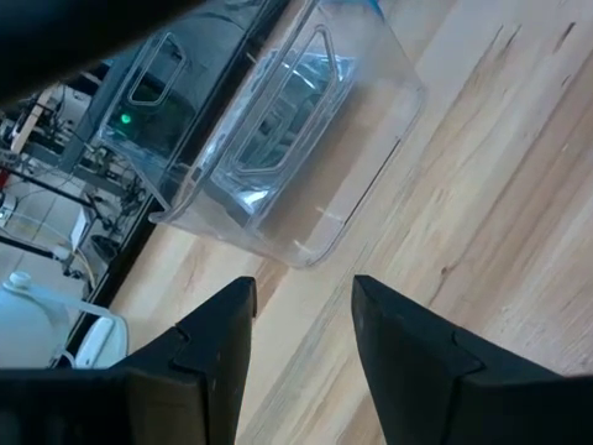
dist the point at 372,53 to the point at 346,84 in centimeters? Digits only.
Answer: 3.4
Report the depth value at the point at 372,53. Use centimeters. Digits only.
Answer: 32.1
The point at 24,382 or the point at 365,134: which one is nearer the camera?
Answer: point at 24,382
